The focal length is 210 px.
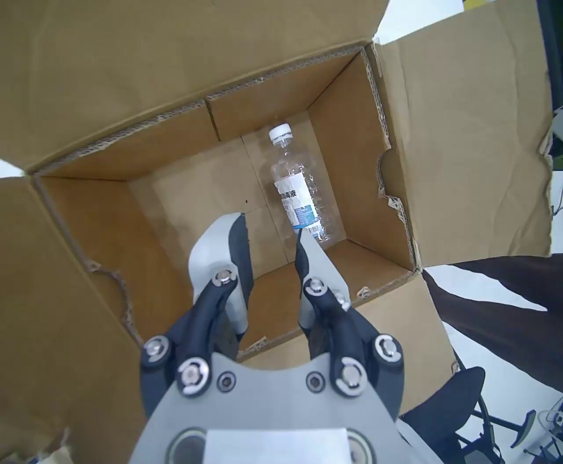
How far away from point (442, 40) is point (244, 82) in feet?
0.542

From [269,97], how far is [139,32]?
0.418 feet

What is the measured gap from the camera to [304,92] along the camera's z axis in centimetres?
23.3

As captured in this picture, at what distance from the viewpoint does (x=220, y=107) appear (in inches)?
7.35

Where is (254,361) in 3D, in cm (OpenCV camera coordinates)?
(-2.1, 13.1, 21.2)

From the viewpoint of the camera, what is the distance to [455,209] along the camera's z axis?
0.202m

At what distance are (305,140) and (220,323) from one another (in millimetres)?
316

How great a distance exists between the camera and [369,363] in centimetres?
7.0

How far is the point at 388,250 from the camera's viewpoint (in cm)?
26.5

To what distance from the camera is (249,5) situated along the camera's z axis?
4.57 inches

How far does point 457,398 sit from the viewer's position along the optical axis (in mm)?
859

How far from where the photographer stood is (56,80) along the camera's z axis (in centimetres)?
10.7

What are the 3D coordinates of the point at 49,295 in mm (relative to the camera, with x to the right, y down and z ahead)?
(-156, 43, 134)

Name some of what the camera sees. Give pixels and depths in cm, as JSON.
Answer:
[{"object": "blue-white label", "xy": [299, 204], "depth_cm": 28.6}]

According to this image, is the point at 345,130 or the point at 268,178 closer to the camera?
the point at 345,130

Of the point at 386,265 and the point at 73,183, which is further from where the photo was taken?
the point at 386,265

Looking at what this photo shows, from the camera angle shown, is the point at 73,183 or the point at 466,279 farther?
the point at 466,279

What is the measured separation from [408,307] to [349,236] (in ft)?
0.525
